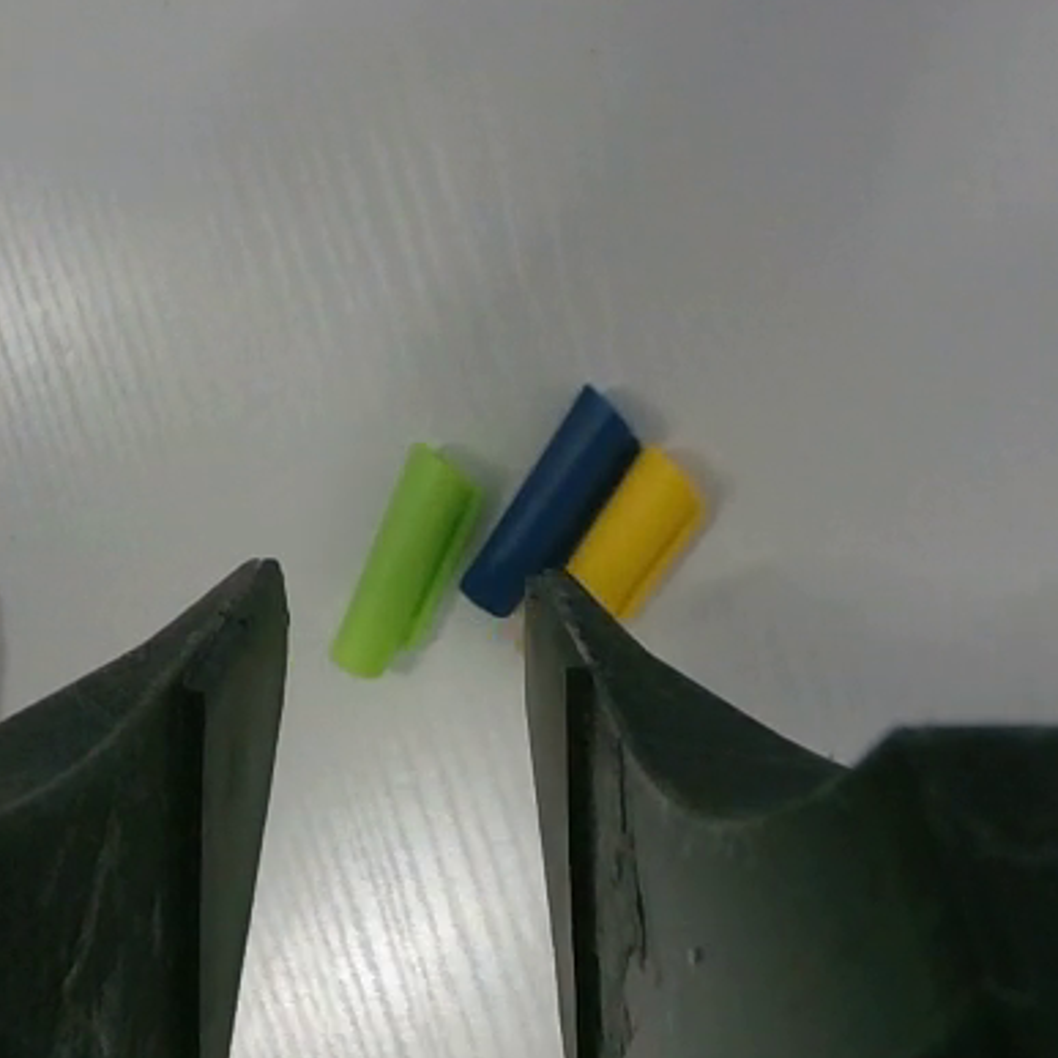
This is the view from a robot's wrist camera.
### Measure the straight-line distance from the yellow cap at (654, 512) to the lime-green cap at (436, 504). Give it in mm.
Somewhere around 37 mm.

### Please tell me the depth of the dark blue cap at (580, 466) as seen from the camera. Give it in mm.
Roughly 180 mm from the viewpoint.

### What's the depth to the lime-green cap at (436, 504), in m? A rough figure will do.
Its depth is about 0.19 m.

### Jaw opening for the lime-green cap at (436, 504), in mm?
Roughly 15 mm.

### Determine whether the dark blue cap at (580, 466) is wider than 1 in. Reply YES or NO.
NO.

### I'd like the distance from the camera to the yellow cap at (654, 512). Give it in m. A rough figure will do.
Its depth is about 0.18 m.

